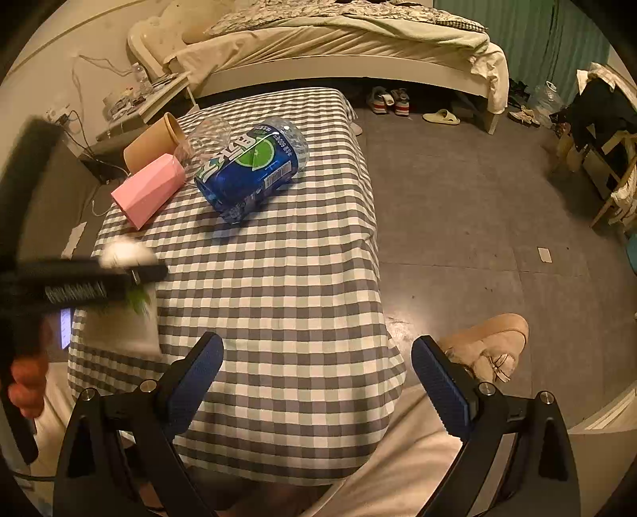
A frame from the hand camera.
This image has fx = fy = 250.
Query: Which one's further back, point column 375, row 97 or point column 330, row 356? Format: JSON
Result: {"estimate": "point column 375, row 97"}
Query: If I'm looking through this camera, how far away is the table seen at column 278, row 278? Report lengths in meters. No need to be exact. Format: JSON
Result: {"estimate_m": 0.21}
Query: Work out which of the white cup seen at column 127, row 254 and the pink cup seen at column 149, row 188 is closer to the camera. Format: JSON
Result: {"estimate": "white cup"}
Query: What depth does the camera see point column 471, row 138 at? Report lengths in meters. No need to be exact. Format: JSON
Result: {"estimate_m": 1.07}
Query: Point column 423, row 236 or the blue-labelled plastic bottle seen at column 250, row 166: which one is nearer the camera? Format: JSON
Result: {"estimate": "blue-labelled plastic bottle seen at column 250, row 166"}
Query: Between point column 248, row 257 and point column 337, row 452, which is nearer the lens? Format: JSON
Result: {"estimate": "point column 337, row 452"}
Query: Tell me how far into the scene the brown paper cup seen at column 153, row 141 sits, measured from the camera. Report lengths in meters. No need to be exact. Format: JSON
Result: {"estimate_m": 0.25}
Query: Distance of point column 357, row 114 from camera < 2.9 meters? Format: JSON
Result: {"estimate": true}
